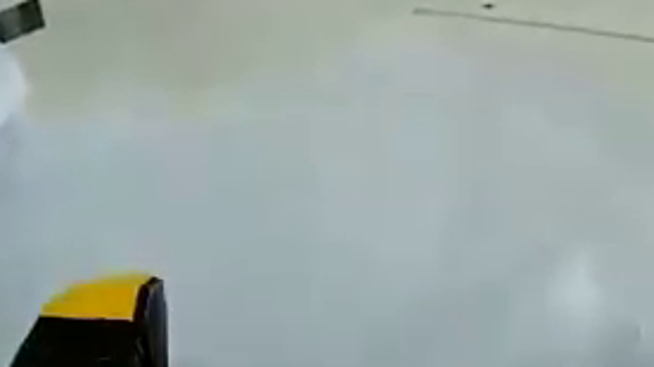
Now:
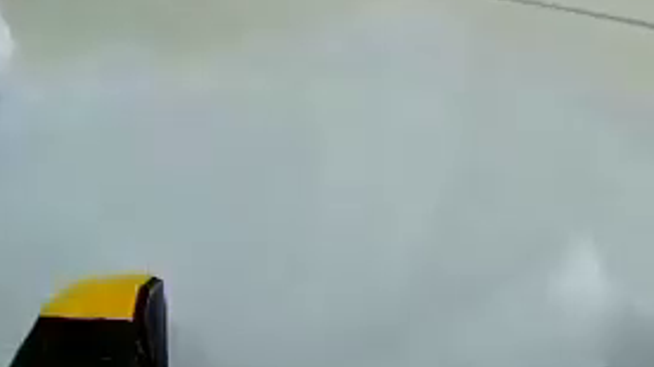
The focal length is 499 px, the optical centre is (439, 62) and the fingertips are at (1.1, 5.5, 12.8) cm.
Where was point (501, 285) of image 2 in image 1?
[498, 297]
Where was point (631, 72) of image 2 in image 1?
[626, 87]
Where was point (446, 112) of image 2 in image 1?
[445, 137]
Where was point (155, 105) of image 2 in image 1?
[167, 143]
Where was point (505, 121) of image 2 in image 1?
[502, 143]
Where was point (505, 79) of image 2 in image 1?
[503, 101]
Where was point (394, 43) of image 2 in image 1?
[395, 73]
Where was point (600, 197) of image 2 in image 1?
[593, 210]
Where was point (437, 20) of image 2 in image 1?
[436, 45]
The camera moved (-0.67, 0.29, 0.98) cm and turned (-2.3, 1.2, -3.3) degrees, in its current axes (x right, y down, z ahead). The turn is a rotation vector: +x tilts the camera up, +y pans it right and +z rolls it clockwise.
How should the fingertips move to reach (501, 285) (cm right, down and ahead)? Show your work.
Same point in image 1: (498, 297)
Lens distortion: large, but it mostly cancels out here
Without the rotation = (498, 297) rotated by (2.3, -1.2, 3.3) degrees = (474, 275)
Parallax in x = 474 - 501 = -27 px
Pixels from centre = 474 - 439 = 35 px
Depth = (focal length × move right - pixels from centre × move ahead) / parallax = (499 × (-0.67) - 35 × 0.98) / (-27) = (-334.33 - 34.3) / (-27) = -368.63 / (-27) = 13.7 cm
Right of the camera ≈ 1.8 cm
Down from the camera ≈ 6.6 cm
From the fingertips = (right, down, depth) - fingertips = (1.8, 6.6, 13.7) - (1.1, 5.5, 12.8) = (0.7, 1.1, 0.9) cm
Between the fingers? maybe
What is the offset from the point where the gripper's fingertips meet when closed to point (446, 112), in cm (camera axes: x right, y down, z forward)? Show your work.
Same point in image 1: (445, 137)
Lens distortion: small
Without the rotation = (445, 137) rotated by (2.3, -1.2, 3.3) degrees = (431, 117)
Parallax in x = 431 - 446 = -15 px
Pixels from centre = 431 - 439 = -8 px
Depth = (focal length × move right - pixels from centre × move ahead) / parallax = (499 × (-0.67) - (-8) × 0.98) / (-15) = (-334.33 - (-7.84)) / (-15) = -326.49 / (-15) = 21.8 cm
Right of the camera = (x - centre x) × depth / focal length = (446 - 439) × 21.8 / 499 = 0.3 cm
Down from the camera = (y - centre y) × depth / focal length = (112 - 62) × 21.8 / 499 = 2.2 cm
From the fingertips = (right, down, depth) - fingertips = (0.3, 2.2, 21.8) - (1.1, 5.5, 12.8) = (-0.8, -3.3, 9.0) cm
Between the fingers? no
